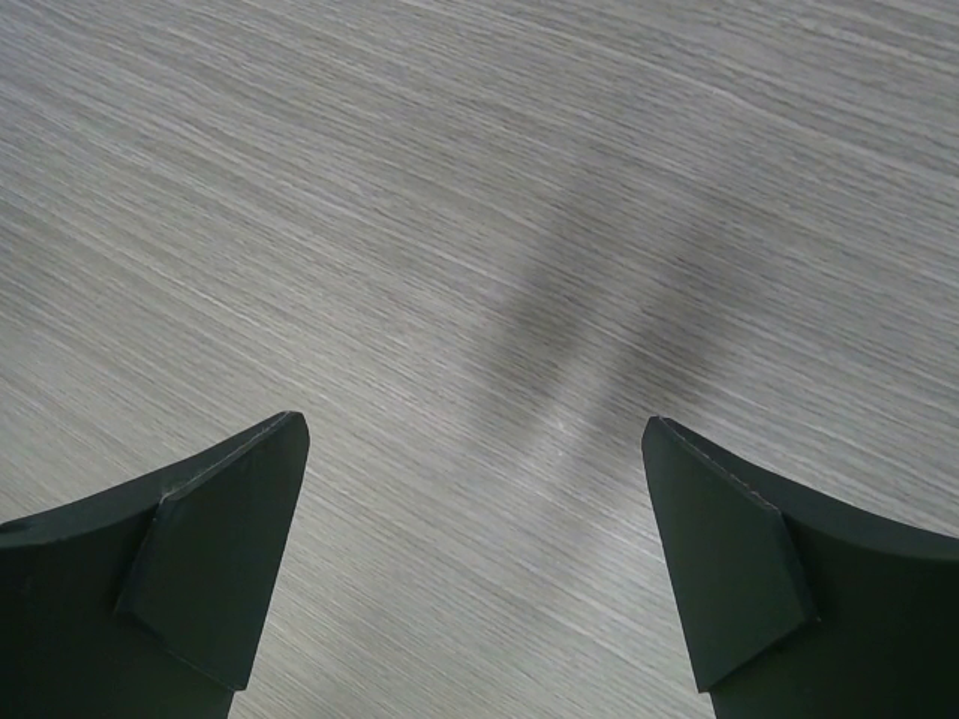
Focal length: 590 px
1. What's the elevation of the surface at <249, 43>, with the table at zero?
0.0 centimetres
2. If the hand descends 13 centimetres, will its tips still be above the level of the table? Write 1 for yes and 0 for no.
0
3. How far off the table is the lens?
23.9 centimetres
